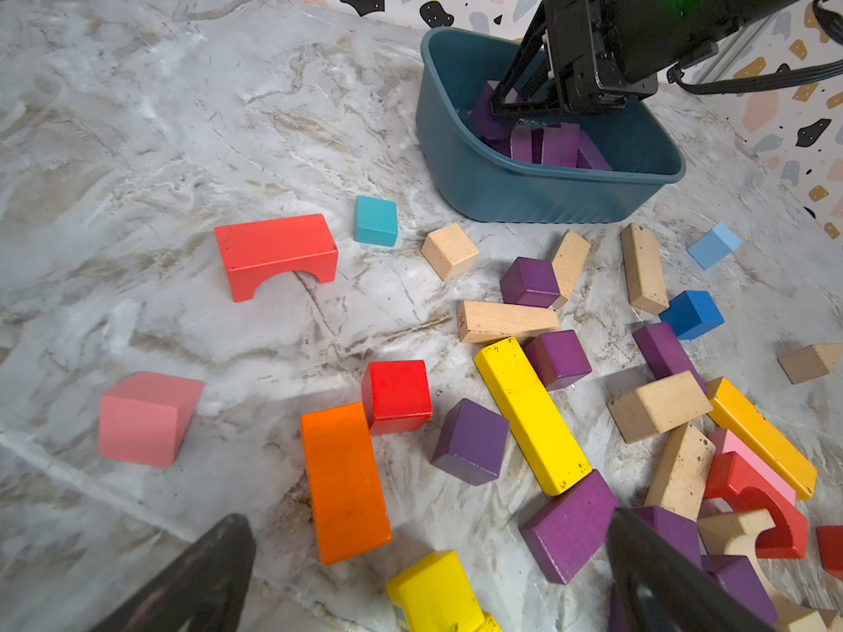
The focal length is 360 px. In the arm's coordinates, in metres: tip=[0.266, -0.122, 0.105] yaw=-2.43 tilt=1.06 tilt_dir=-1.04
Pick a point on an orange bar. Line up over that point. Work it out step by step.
Orange bar: pixel (343, 480)
Going straight down, the gripper lands at: (384, 538)
Gap right in the picture ≈ -0.019 m
Gap up in the picture ≈ 0.021 m
Picture right, in the arm's axes = (cos(yaw), sin(yaw)) = (cos(-2.43), sin(-2.43)) = (-0.757, -0.653)
Picture up, in the arm's axes = (-sin(yaw), cos(yaw)) = (0.653, -0.757)
Move = gap right × picture right + gap up × picture up = -0.019 × (-0.757, -0.653) + 0.021 × (0.653, -0.757) = (0.028, -0.003) m
Target = tip + move = (0.266, -0.122) + (0.028, -0.003) = (0.294, -0.125) m
Distance to move = √(0.028² + (-0.003)²) = 0.028 m
Lined up before the move (within 0.02 m)? 0.028 ≥ 0.02, so no
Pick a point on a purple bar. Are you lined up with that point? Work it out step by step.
Purple bar: pixel (568, 526)
Going straight down, the gripper lands at: (384, 538)
Gap right in the picture ≈ 0.102 m
Gap up in the picture ≈ 0.008 m
Picture right, in the arm's axes = (cos(yaw), sin(yaw)) = (cos(-2.43), sin(-2.43)) = (-0.757, -0.653)
Picture up, in the arm's axes = (-sin(yaw), cos(yaw)) = (0.653, -0.757)
Move = gap right × picture right + gap up × picture up = 0.102 × (-0.757, -0.653) + 0.008 × (0.653, -0.757) = (-0.072, -0.073) m
Target = tip + move = (0.266, -0.122) + (-0.072, -0.073) = (0.194, -0.195) m
Distance to move = √((-0.072)² + (-0.073)²) = 0.103 m
Lined up (within 0.02 m)? 0.103 ≥ 0.02, so no
